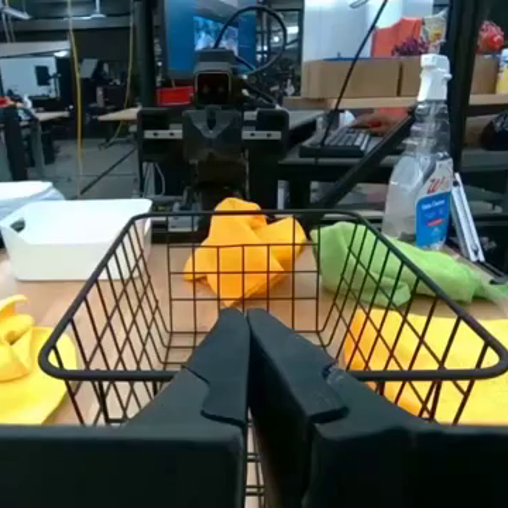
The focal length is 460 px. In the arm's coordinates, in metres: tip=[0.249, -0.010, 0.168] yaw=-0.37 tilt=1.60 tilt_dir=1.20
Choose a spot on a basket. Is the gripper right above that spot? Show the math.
Basket: at (165, 309)
Spot straight below the gripper: below the image
Error right in the image ~ -0.060 m
Error up in the image ~ 0.397 m
Image right, in the arm's axes = (cos(yaw), sin(yaw)) = (cos(-0.37), sin(-0.37)) = (0.932, -0.362)
Image up, in the arm's axes = (-sin(yaw), cos(yaw)) = (0.362, 0.932)
Move = error right * image right + error up * image up = -0.060 * (0.932, -0.362) + 0.397 * (0.362, 0.932) = (0.088, 0.392) m
New position = tip + move = (0.249, -0.010) + (0.088, 0.392) = (0.337, 0.382) m
Distance to move = sqrt(0.088**2 + 0.392**2) = 0.402 m
Lined up (within 0.02 m)? 0.402 >= 0.02, so no
